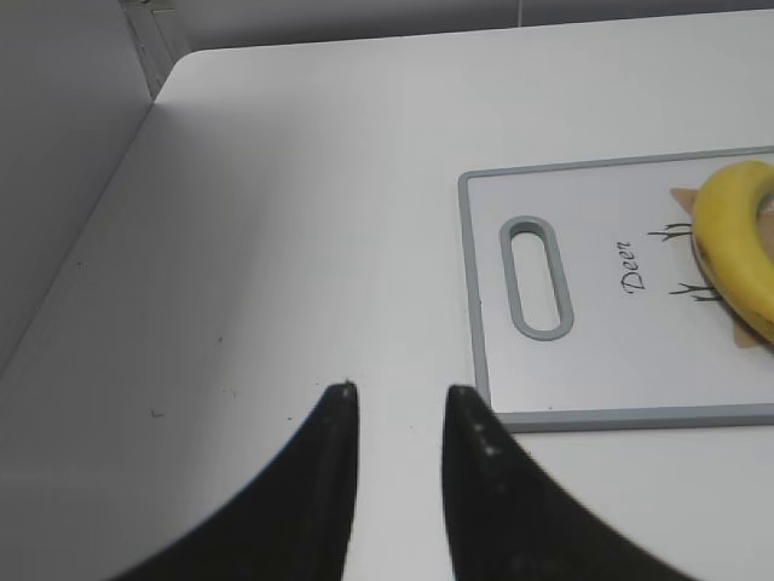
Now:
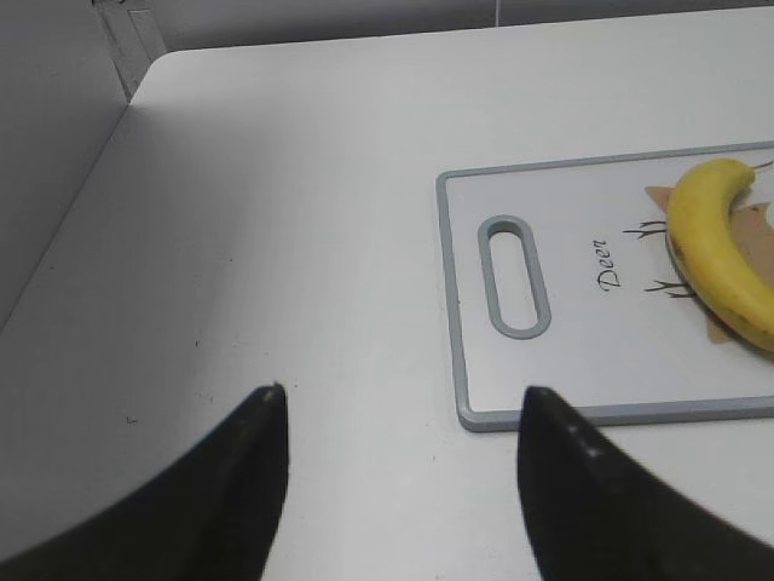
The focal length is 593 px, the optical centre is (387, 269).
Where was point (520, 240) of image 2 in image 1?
[543, 241]
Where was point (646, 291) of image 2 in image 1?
[671, 293]
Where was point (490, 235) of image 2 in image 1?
[512, 235]
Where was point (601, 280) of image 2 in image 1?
[625, 282]
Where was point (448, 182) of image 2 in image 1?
[469, 182]
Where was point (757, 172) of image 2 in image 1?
out of view
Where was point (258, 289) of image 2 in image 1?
[279, 287]
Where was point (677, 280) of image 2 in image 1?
[703, 283]
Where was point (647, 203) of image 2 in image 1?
[672, 206]
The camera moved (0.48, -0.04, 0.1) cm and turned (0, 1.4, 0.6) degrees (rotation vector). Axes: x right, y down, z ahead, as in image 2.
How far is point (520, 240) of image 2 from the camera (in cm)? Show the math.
Same point in image 1: (543, 241)
Lens distortion: small
With the camera's turn undone = (543, 241) rotated by (0, -1.4, -0.6) degrees = (527, 240)
Shift in x = 527 - 520 = 7 px, too small to triangulate
Depth ≈ 43.9 cm
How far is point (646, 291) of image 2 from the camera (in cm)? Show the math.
Same point in image 1: (671, 293)
Lens distortion: small
With the camera's turn undone = (671, 293) rotated by (0, -1.4, -0.6) degrees = (654, 290)
Shift in x = 654 - 646 = 8 px, too small to triangulate
Depth ≈ 39.5 cm
